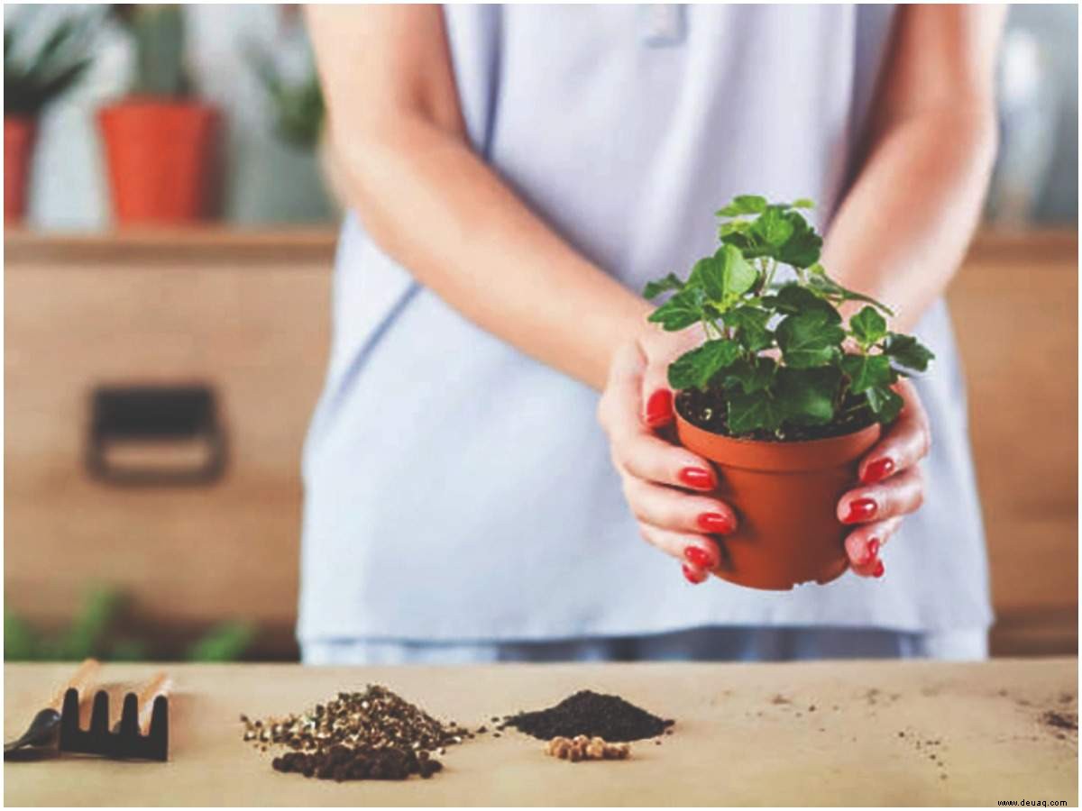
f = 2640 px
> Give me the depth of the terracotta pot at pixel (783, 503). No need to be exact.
1.5 m
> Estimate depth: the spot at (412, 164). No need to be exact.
1.8 m
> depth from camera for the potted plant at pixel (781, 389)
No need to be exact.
1.5 m
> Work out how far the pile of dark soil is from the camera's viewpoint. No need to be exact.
1.6 m
